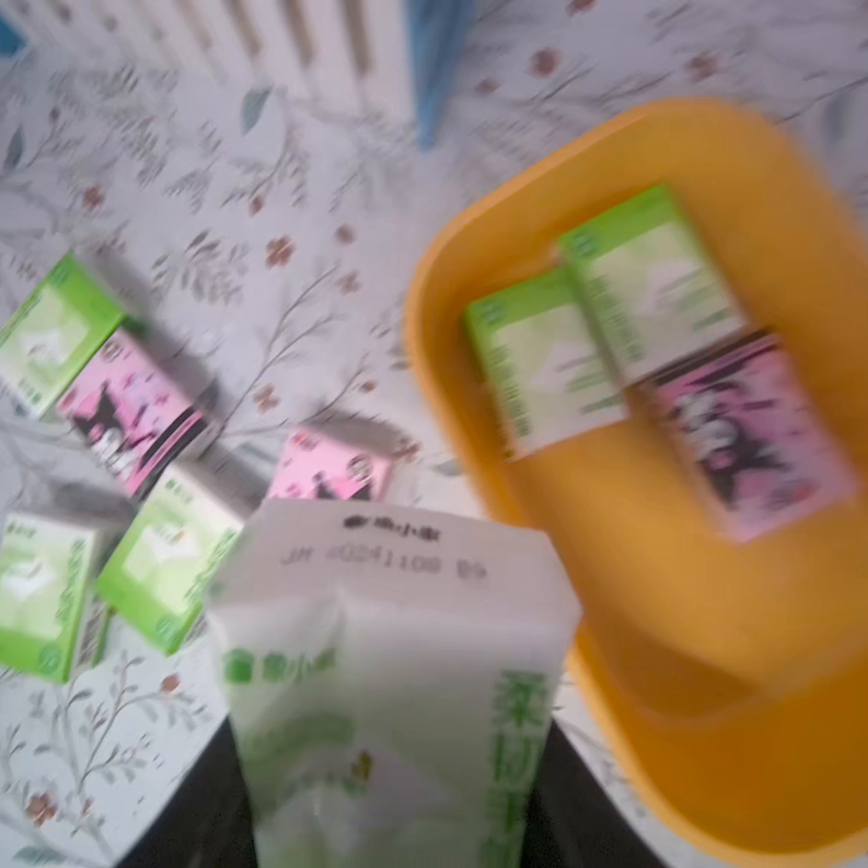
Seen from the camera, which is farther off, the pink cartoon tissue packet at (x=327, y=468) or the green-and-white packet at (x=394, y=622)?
The pink cartoon tissue packet.
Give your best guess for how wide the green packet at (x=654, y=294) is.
Around 5.6cm.
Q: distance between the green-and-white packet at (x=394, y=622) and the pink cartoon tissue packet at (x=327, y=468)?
Around 18.0cm.
